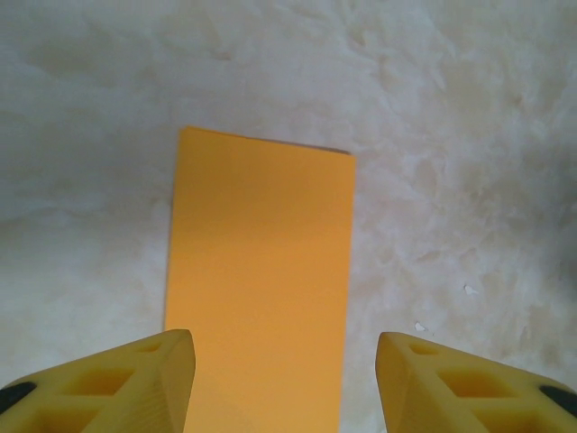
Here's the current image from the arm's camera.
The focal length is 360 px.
**Question:** Along the viewing direction, how far away is the spot at pixel (450, 261)?
**Answer:** 0.243 m.

**Question:** What is the true 3D distance from the spot at pixel (450, 261) to the spot at pixel (59, 349)?
**Answer:** 0.231 m.

**Question:** please estimate depth for the spot at pixel (127, 359)
**Answer:** 0.074 m.

**Question:** The spot at pixel (233, 13) vs the spot at pixel (366, 271): is the first one nearer the camera? Return a boolean.
**Answer:** True

**Question:** is the spot at pixel (59, 349) further away than 0.3 m from cam
Return a boolean.
**Answer:** False

